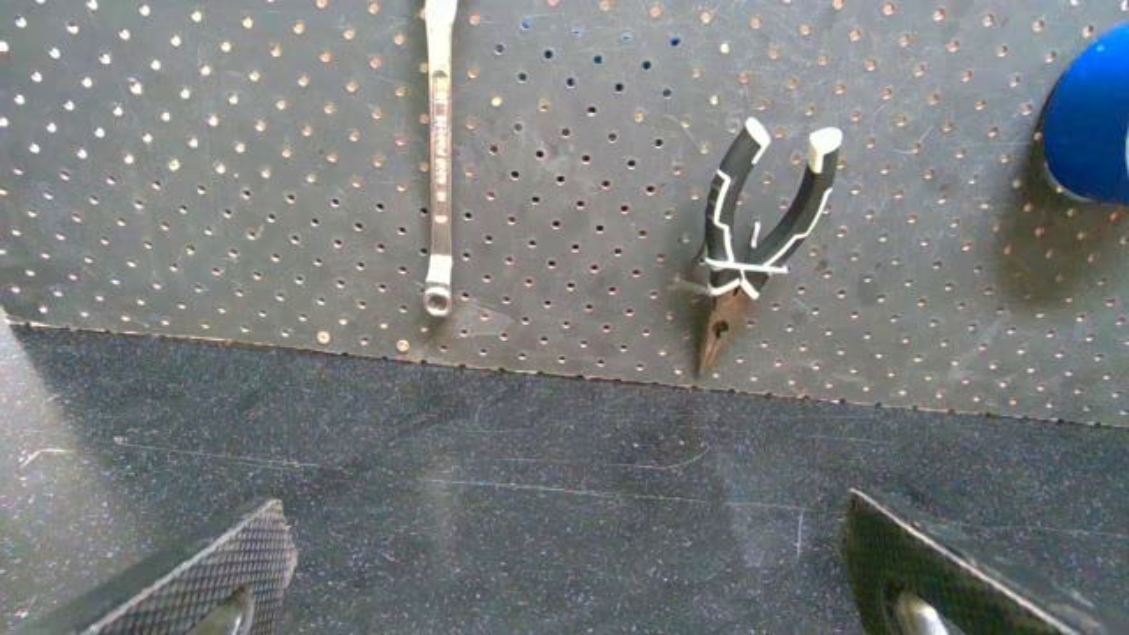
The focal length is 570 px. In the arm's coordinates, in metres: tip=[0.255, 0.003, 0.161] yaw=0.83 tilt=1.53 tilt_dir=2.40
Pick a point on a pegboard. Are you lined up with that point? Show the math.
Pegboard: pixel (212, 177)
Spot straight below the gripper: below the picture
Gap right in the picture: about -0.209 m
Gap up in the picture: about 0.243 m
Picture right, in the arm's axes = (cos(yaw), sin(yaw)) = (cos(0.83), sin(0.83)) = (0.675, 0.738)
Picture up, in the arm's axes = (-sin(yaw), cos(yaw)) = (-0.738, 0.675)
Move = gap right * picture right + gap up * picture up = -0.209 * (0.675, 0.738) + 0.243 * (-0.738, 0.675) = (-0.320, 0.010) m
Goal = tip + move = (0.255, 0.003) + (-0.320, 0.010) = (-0.065, 0.013) m
Length of the move = sqrt((-0.320)^2 + 0.010^2) = 0.320 m
Lined up (within 0.02 m)? 0.320 >= 0.02, so no
